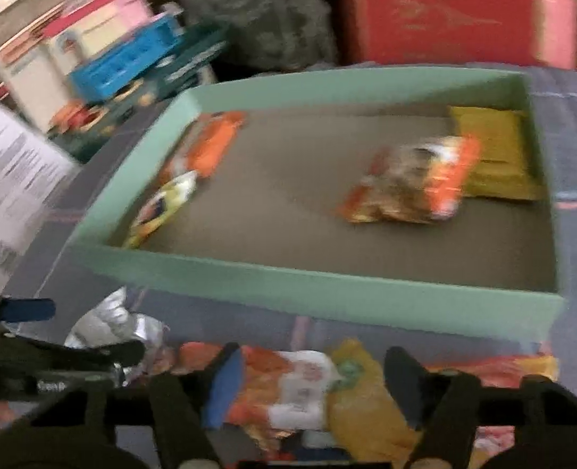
Determine whether the yellow packet at pixel (366, 411) or the mint-green box at pixel (298, 290) is closer to the camera. Tell me briefly.
The yellow packet, it seems.

For this image, determine the depth of the surface at (277, 293). Roughly is fine. Answer in a sentence.
The depth is 26cm.

Estimate the camera's range to the orange-and-white packet at pixel (292, 391). Roughly is fine. Answer in a sentence.
The camera is 22cm from the orange-and-white packet at pixel (292, 391).

